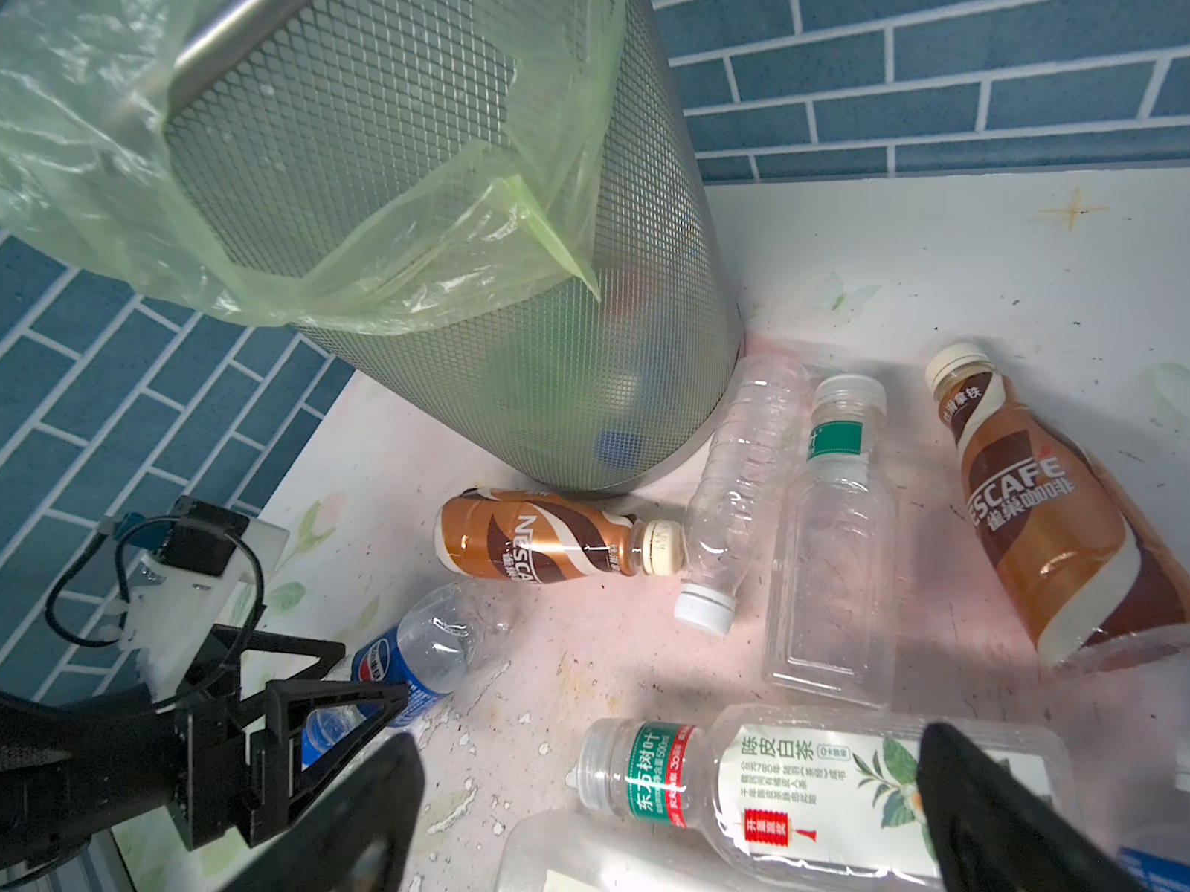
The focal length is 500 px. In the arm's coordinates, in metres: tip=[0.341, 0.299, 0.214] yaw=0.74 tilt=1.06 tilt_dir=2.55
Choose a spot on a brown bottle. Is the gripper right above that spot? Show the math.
Brown bottle: pixel (1110, 605)
Where the gripper would land: (798, 774)
Error right in the image: about 0.124 m
Error up in the image: about 0.049 m
Image right, in the arm's axes = (cos(yaw), sin(yaw)) = (cos(0.74), sin(0.74)) = (0.738, 0.674)
Image up, in the arm's axes = (-sin(yaw), cos(yaw)) = (-0.674, 0.738)
Move = error right * image right + error up * image up = 0.124 * (0.738, 0.674) + 0.049 * (-0.674, 0.738) = (0.058, 0.120) m
New position = tip + move = (0.341, 0.299) + (0.058, 0.120) = (0.399, 0.419) m
Length of the move = sqrt(0.058^2 + 0.120^2) = 0.133 m
Lined up (within 0.02 m)? 0.133 >= 0.02, so no
